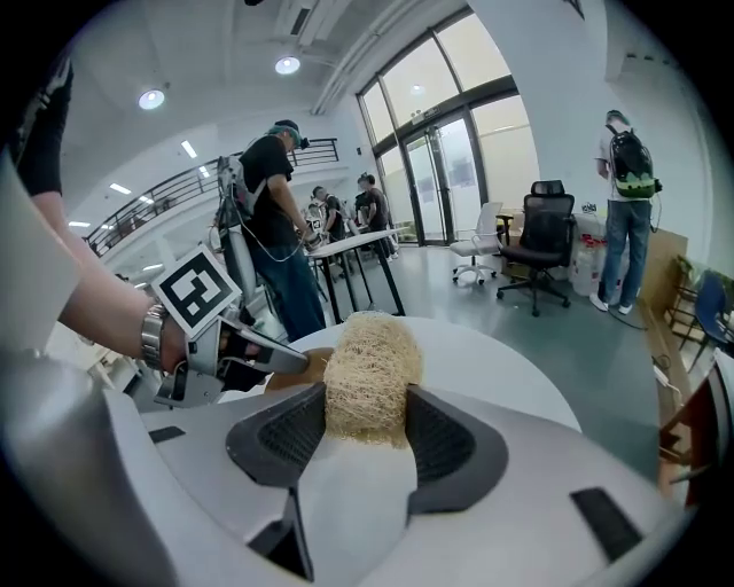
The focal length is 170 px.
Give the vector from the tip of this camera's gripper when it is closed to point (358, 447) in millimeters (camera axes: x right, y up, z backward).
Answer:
(-4, -116, -49)

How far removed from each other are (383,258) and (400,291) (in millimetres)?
803

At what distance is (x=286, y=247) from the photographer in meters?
0.826

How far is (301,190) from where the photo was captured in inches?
150.86

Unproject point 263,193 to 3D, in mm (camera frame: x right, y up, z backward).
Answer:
(-518, 509, -701)

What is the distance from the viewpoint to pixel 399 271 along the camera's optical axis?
104.39 inches

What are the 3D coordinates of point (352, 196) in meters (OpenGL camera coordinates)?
(-0.419, 2.690, -4.274)

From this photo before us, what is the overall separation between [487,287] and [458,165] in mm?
2324

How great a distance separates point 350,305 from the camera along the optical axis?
202.0 cm

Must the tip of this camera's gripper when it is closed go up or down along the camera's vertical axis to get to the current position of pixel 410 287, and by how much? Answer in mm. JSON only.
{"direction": "up", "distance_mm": 162}

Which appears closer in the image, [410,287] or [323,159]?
[410,287]

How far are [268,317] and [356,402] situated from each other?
8.964 ft

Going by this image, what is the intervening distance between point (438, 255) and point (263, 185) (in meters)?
2.894

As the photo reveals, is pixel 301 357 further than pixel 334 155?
No

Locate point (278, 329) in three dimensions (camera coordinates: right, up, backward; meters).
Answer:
(-1.093, -0.407, -1.940)

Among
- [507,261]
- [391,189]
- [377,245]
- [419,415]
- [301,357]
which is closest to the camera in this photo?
[419,415]

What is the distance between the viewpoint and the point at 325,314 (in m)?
1.976

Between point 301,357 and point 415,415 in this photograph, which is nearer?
point 415,415

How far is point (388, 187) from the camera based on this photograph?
376.9 cm

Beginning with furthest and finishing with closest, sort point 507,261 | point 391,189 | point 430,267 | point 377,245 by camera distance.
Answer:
point 391,189
point 430,267
point 507,261
point 377,245

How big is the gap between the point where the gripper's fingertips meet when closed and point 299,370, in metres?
0.137

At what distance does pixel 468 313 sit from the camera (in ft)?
4.388

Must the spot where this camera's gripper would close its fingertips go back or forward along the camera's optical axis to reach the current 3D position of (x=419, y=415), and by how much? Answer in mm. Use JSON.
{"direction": "back", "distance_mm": 27}

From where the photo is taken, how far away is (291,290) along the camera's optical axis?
0.912 m

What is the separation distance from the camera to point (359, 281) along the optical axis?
2683mm

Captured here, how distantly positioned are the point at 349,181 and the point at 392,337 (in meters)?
5.094

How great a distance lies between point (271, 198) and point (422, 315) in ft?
4.559
